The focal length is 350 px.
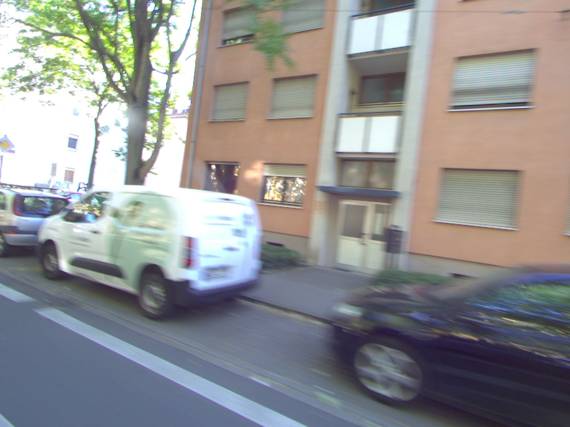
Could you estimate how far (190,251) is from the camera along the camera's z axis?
4635mm

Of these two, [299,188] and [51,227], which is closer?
[51,227]

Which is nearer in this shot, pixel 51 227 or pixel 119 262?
pixel 119 262

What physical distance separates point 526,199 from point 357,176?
18.3 feet

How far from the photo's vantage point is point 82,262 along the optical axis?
556 cm

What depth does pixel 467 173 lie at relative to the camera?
927 centimetres

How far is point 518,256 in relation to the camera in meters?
8.43

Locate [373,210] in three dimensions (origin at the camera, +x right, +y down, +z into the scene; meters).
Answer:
(2.68, -0.08, 10.63)

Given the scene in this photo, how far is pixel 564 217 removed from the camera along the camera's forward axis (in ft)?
26.4

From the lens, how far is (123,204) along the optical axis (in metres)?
5.35

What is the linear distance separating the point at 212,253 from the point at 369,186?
7.01m

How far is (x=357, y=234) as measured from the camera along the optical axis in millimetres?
10822

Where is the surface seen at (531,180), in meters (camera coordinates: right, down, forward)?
(5.86, -0.76, 8.40)

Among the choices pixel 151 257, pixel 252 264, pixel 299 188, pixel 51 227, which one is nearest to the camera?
pixel 151 257

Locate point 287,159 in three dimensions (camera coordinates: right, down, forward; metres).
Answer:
(0.07, -1.76, 11.93)

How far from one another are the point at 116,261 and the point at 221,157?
872cm

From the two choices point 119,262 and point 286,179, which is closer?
point 119,262

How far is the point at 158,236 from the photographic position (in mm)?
4814

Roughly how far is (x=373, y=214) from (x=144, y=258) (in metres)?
7.41

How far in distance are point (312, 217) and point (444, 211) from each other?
12.7 ft

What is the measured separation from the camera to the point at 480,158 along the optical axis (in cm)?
899

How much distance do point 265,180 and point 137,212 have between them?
25.6 ft

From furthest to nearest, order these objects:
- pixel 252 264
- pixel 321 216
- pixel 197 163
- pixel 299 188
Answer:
pixel 197 163 > pixel 299 188 > pixel 321 216 > pixel 252 264
